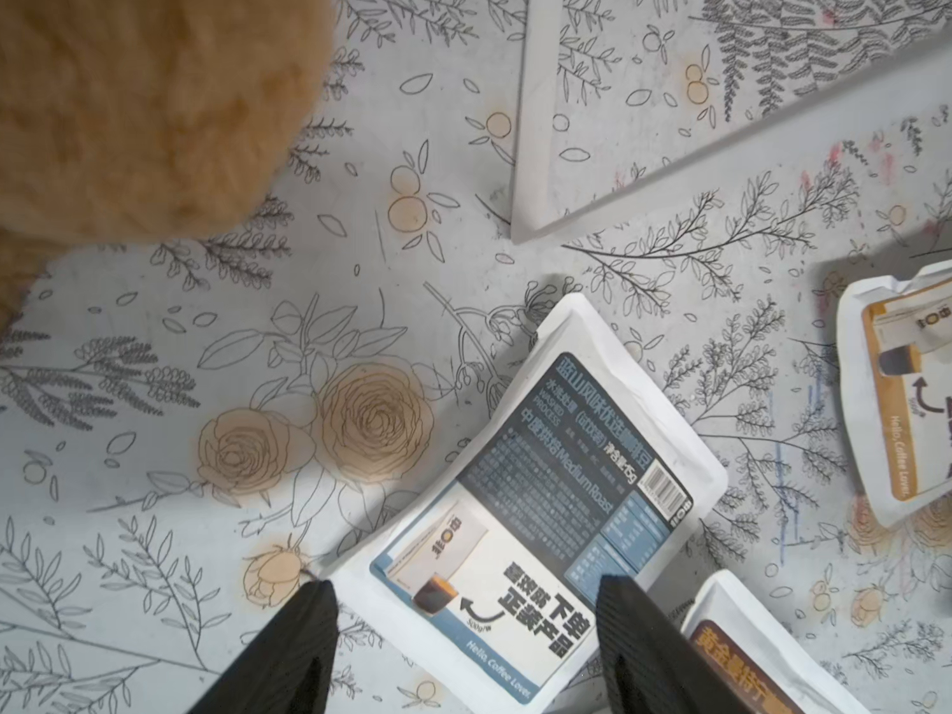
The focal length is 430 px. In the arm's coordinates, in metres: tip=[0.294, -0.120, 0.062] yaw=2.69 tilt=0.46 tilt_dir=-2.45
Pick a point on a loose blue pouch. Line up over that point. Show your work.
Loose blue pouch: at (535, 499)
Spot straight below the gripper: (432, 510)
Gap right in the image: about 0.036 m
Gap up in the image: about 0.001 m
Image right, in the arm's axes = (cos(yaw), sin(yaw)) = (cos(2.69), sin(2.69)) = (-0.900, 0.436)
Image up, in the arm's axes = (-sin(yaw), cos(yaw)) = (-0.436, -0.900)
Move = gap right * image right + gap up * image up = 0.036 * (-0.900, 0.436) + 0.001 * (-0.436, -0.900) = (-0.033, 0.015) m
New position = tip + move = (0.294, -0.120) + (-0.033, 0.015) = (0.261, -0.105) m
Length of the move = sqrt((-0.033)^2 + 0.015^2) = 0.036 m
Lined up before moving (within 0.02 m)? 0.036 >= 0.02, so no
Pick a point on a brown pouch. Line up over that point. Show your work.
Brown pouch: at (768, 669)
Spot straight below the gripper: (432, 510)
Gap right in the image: about 0.116 m
Gap up in the image: about -0.056 m
Image right, in the arm's axes = (cos(yaw), sin(yaw)) = (cos(2.69), sin(2.69)) = (-0.900, 0.436)
Image up, in the arm's axes = (-sin(yaw), cos(yaw)) = (-0.436, -0.900)
Move = gap right * image right + gap up * image up = 0.116 * (-0.900, 0.436) + (-0.056) * (-0.436, -0.900) = (-0.080, 0.101) m
New position = tip + move = (0.294, -0.120) + (-0.080, 0.101) = (0.214, -0.019) m
Length of the move = sqrt((-0.080)^2 + 0.101^2) = 0.129 m
Lined up before moving (within 0.02 m)? 0.129 >= 0.02, so no
